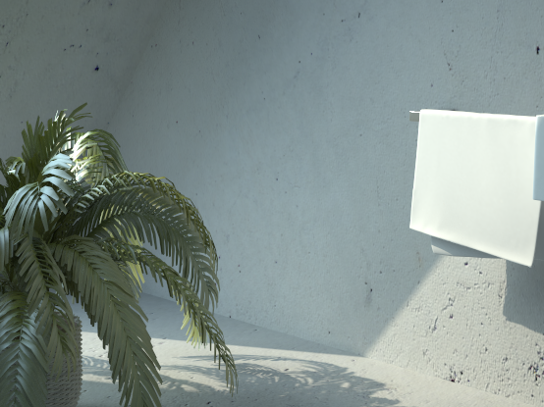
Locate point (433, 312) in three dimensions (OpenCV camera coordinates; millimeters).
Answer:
(515, 347, 2773)

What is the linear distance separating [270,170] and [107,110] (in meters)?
0.91

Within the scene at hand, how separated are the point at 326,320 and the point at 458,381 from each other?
0.54m

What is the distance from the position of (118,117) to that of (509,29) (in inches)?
73.4

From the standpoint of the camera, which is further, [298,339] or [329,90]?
[298,339]

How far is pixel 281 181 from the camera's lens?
10.3ft

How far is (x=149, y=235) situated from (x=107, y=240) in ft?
0.37

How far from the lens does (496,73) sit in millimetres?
2503

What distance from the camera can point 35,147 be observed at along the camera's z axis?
7.59 feet

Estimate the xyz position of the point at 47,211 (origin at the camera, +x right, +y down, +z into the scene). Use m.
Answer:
(-0.59, 0.02, 2.37)

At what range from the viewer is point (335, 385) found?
2747mm

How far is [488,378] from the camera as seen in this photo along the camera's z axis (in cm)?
267

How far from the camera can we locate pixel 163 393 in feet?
8.89

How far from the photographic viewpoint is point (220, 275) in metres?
3.44

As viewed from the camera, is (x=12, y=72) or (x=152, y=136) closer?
(x=12, y=72)

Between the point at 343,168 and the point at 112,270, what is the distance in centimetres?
102

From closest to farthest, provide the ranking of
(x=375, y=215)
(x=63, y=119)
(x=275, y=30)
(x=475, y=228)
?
(x=63, y=119)
(x=475, y=228)
(x=375, y=215)
(x=275, y=30)

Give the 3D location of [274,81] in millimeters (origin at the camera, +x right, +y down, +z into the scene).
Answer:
(9, -437, 3115)

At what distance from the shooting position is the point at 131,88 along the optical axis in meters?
3.67

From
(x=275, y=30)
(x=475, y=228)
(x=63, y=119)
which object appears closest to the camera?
(x=63, y=119)

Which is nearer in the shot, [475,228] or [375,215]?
[475,228]

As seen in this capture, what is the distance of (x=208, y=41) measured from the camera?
332 centimetres

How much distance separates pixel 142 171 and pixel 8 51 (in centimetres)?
78
